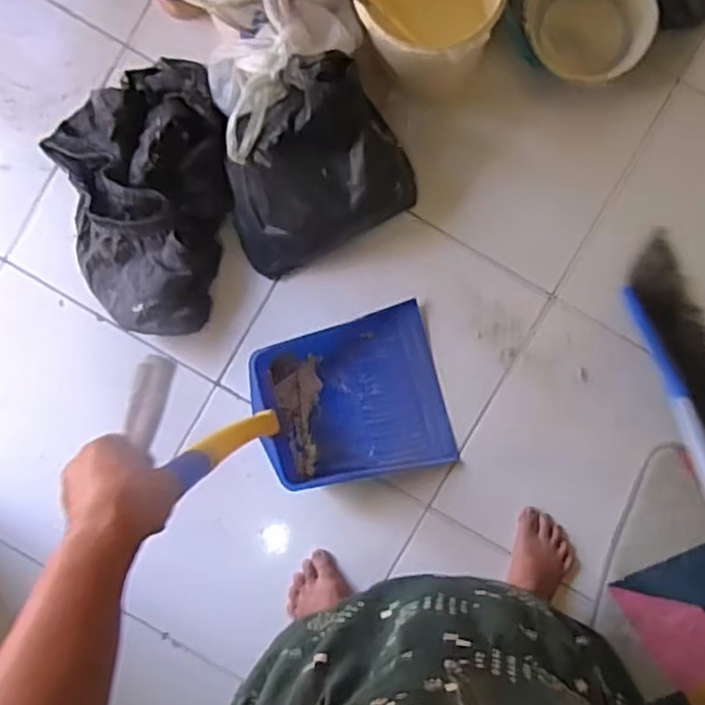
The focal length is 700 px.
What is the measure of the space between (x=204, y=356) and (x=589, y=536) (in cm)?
69.7

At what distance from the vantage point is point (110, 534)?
0.430 meters

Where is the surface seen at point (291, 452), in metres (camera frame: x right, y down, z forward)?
(-0.091, 0.168, 1.108)

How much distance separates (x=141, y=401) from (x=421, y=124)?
2.467 feet

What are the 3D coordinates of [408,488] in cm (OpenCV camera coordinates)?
(9.7, 23.0, 111.4)

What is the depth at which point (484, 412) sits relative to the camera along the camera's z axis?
1117 millimetres

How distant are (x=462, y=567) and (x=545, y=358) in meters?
0.365

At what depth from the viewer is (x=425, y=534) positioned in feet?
3.603

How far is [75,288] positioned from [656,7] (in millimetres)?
998

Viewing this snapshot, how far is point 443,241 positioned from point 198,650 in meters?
0.770

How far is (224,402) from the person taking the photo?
1160 millimetres

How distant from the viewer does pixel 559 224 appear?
3.668 feet

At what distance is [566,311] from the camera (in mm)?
1114

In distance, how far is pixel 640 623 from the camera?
1.052 m

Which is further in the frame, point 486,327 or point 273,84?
point 486,327

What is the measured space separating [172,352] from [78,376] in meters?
0.170

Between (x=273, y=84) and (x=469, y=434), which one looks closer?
(x=273, y=84)

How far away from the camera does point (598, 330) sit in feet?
3.626

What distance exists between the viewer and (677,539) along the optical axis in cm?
104.7

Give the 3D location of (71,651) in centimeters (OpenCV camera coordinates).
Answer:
(-15.5, 17.0, 38.6)

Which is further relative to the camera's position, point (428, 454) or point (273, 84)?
point (428, 454)
